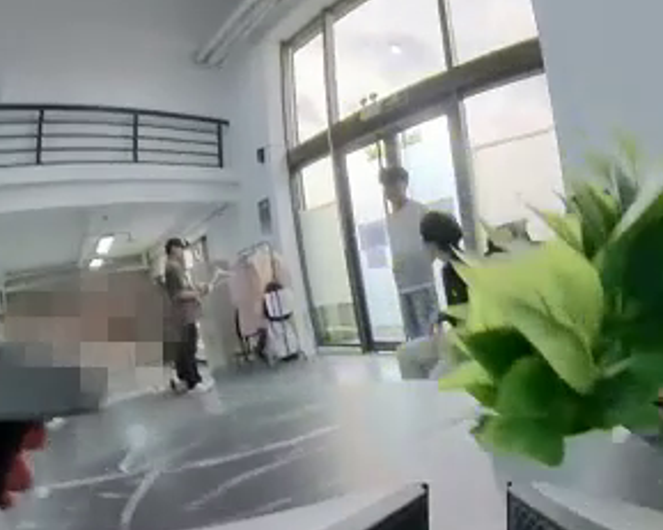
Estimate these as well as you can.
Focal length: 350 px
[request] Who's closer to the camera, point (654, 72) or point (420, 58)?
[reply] That would be point (654, 72).
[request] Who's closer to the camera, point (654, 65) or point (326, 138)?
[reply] That would be point (654, 65).
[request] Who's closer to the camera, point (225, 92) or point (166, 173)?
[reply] That would be point (166, 173).
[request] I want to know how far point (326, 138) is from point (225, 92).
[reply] They're about 2.42 m apart.
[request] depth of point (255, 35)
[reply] Looks like 5.05 m.
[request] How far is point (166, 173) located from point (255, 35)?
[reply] My estimate is 2.30 m.
